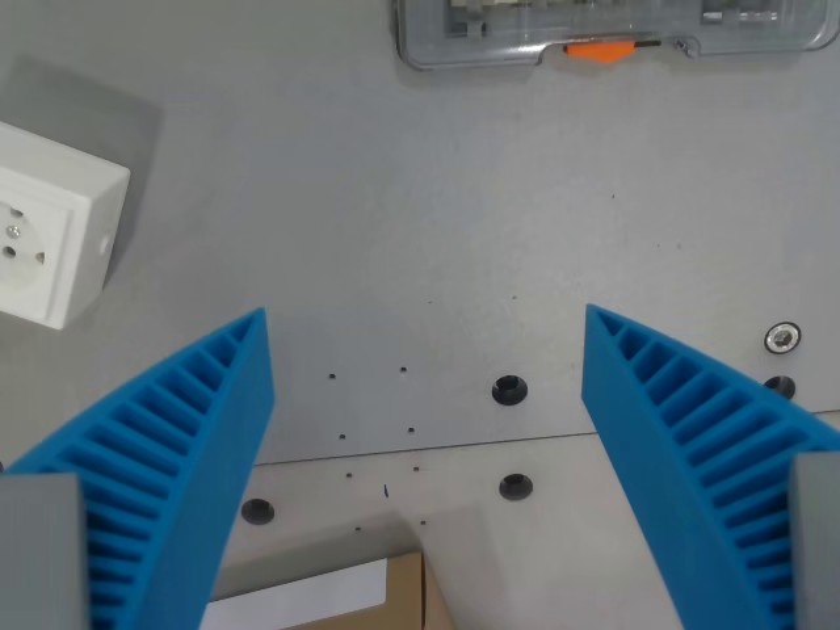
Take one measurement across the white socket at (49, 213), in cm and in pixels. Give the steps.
True size: about 7.4 cm
Edge pixels: (25, 316), (65, 147)
Size in the image = sqrt((65 - 25)^2 + (316 - 147)^2) = 174 px
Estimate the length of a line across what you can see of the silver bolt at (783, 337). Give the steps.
True size: about 1.7 cm
Edge pixels: (764, 337), (799, 337)
Size in the image = 799 - 764 = 35 px
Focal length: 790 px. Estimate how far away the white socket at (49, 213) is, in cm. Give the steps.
Depth = focal length * true size / size in the image = 790 * 7.4 / 174 = 33.6 cm
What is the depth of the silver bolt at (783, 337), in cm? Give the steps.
Depth = focal length * true size / size in the image = 790 * 1.7 / 35 = 38.4 cm
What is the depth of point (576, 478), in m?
0.426
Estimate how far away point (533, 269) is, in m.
0.373
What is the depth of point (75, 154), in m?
0.341
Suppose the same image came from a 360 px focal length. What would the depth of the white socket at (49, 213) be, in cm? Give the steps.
Depth = focal length * true size / size in the image = 360 * 7.4 / 174 = 15.3 cm
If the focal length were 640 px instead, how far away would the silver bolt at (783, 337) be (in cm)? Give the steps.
Depth = focal length * true size / size in the image = 640 * 1.7 / 35 = 31.1 cm
